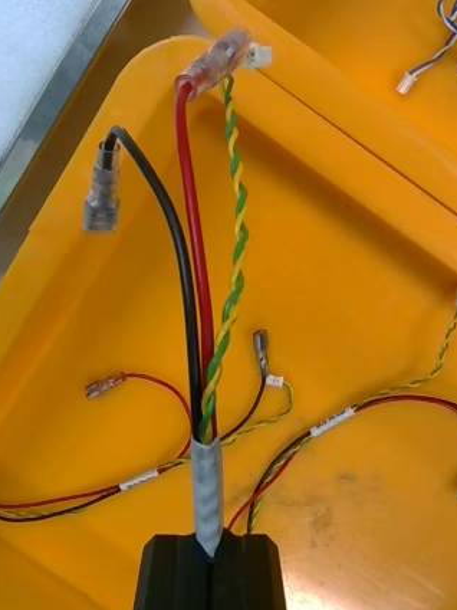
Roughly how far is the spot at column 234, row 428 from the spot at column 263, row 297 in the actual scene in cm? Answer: 7.0
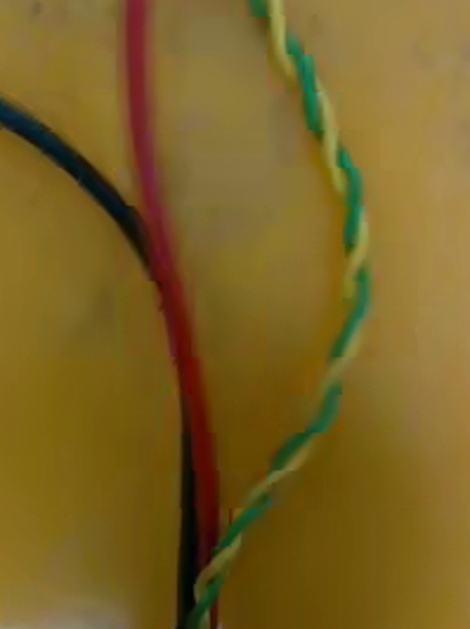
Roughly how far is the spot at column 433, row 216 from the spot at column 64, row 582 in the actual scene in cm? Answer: 4.9
